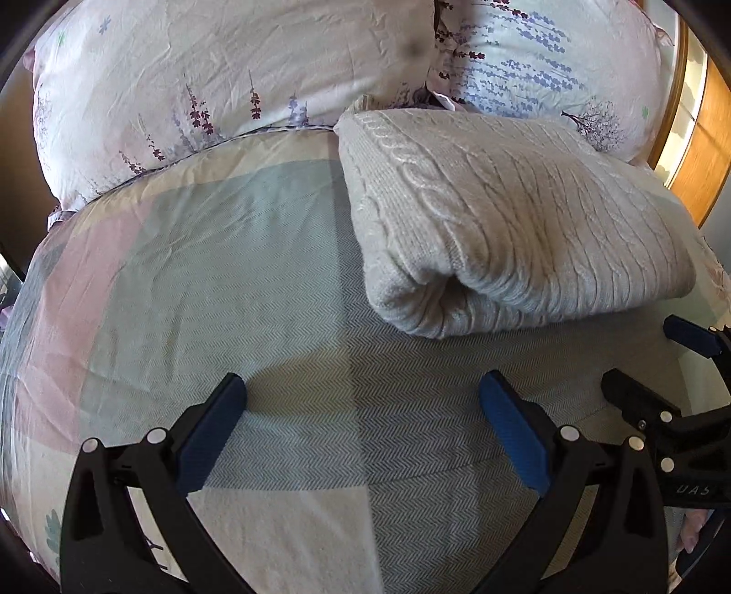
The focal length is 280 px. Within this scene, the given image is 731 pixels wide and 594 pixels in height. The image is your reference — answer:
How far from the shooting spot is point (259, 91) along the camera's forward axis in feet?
0.641

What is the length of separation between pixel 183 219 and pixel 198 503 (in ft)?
0.646

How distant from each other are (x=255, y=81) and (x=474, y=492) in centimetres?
32.9

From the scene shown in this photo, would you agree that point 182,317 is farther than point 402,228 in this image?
Yes

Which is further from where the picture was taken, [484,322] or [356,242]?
[356,242]

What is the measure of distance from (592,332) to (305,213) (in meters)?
0.197

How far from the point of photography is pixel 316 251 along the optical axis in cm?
15.7

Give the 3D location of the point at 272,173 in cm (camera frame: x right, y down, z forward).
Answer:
(-7.9, -10.8, 21.0)

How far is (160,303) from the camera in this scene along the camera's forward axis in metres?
0.137

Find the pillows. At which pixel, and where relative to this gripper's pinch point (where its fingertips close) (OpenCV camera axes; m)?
(219,82), offset (-0.134, -0.236, 0.042)

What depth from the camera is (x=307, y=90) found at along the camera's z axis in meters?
0.208

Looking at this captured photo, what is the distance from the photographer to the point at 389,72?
20.6 cm

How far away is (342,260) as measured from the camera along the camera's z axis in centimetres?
15.3

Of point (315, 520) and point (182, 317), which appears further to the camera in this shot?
point (182, 317)

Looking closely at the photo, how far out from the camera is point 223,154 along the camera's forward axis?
0.231 metres

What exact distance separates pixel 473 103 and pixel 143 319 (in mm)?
385

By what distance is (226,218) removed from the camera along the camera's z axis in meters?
0.179

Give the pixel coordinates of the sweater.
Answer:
[512,215]

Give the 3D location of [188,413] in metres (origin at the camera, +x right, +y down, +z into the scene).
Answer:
(-0.061, 0.039, 0.077)
